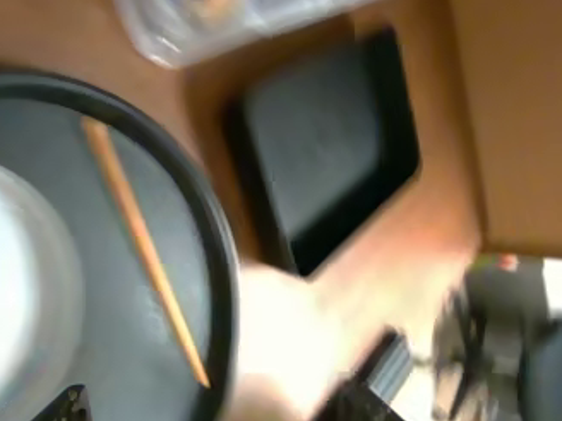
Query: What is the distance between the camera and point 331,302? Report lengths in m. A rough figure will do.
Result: 0.62 meters
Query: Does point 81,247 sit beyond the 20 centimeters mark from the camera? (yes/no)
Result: yes
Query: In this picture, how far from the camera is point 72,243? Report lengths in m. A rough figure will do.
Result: 0.37 meters
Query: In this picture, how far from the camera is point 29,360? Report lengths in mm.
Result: 341 millimeters
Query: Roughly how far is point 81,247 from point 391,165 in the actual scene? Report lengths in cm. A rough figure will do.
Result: 43 centimeters
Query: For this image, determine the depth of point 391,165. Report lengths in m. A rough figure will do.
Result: 0.70 meters
